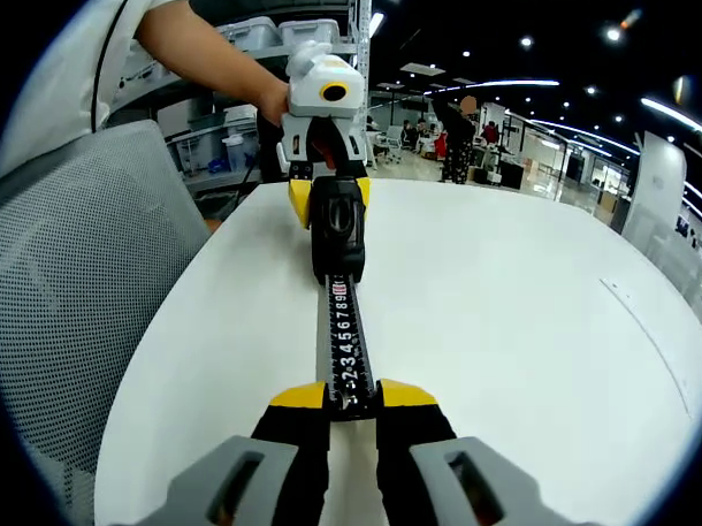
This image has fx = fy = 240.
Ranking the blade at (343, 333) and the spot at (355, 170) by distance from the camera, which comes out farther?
The spot at (355, 170), I'd say.
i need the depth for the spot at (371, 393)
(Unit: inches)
Looks like 4.1 inches.
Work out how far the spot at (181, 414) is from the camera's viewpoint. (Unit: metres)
It's about 0.101 metres away.
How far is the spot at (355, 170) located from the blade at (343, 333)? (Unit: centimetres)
Straight line: 18.0 centimetres.
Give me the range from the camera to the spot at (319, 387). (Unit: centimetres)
About 9.3 centimetres.
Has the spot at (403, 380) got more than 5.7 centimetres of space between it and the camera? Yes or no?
Yes
